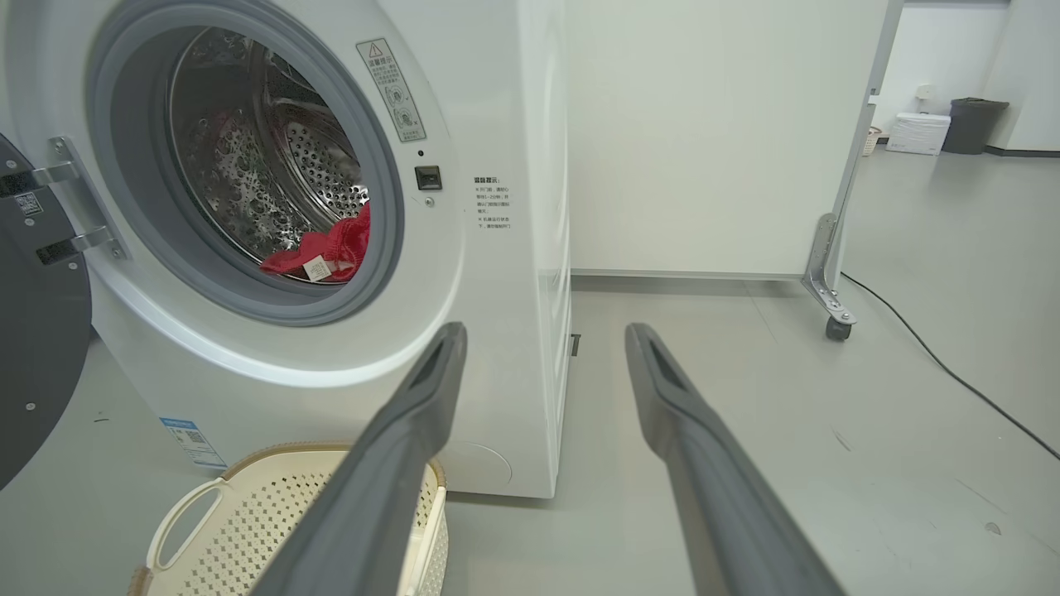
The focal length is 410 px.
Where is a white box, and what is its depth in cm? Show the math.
Location: (917, 133)
Edge pixels: (892, 130), (944, 136)
Span in the image = √((944 - 892)² + (136 - 130)²) = 52 px
Physical span ≈ 26.7 cm
Distance = focal length · physical span / span in the image = 410 · 26.7 / 52 = 210.5 cm
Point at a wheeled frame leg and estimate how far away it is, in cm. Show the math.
Location: (840, 317)
Edge pixels: (816, 230), (835, 340)
Span in the image = √((835 - 816)² + (340 - 230)²) = 112 px
Physical span ≈ 23.9 cm
Distance = focal length · physical span / span in the image = 410 · 23.9 / 112 = 87.5 cm
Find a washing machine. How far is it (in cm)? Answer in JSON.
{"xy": [226, 125], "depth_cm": 57.1}
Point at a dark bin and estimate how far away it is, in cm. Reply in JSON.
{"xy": [973, 112], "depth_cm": 200.9}
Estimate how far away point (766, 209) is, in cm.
86.7
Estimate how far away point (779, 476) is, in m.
0.574
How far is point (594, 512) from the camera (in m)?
0.542
